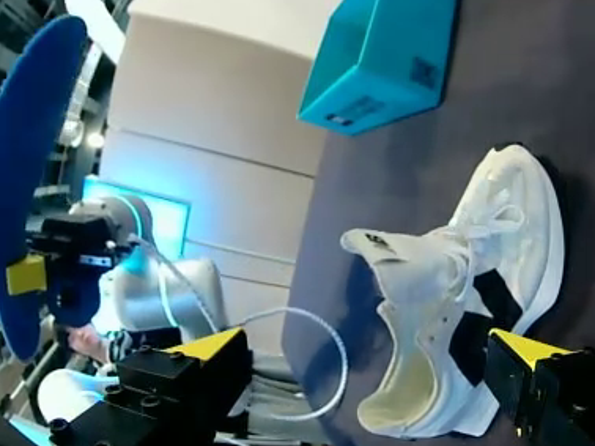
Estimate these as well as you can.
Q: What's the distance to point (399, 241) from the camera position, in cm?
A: Approximately 22.3 centimeters.
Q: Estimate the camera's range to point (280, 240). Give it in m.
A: Roughly 2.161 meters from the viewpoint.
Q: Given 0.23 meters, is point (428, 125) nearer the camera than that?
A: no
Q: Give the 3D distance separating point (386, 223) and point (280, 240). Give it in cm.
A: roughly 165.1 centimeters
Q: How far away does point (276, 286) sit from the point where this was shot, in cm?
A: Approximately 223.0 centimeters.
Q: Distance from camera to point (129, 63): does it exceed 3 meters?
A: no
